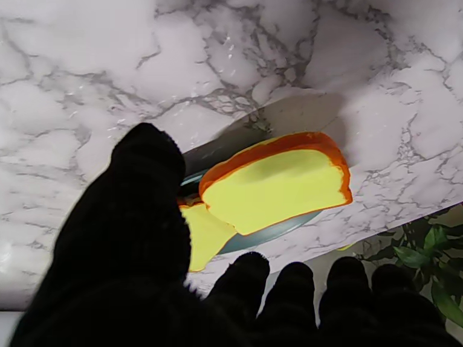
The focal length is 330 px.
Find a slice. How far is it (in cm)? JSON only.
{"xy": [280, 181], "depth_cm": 22.7}
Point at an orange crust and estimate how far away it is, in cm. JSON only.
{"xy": [315, 140], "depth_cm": 19.9}
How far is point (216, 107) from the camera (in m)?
0.20
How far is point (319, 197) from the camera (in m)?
0.27
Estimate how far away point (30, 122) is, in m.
0.17
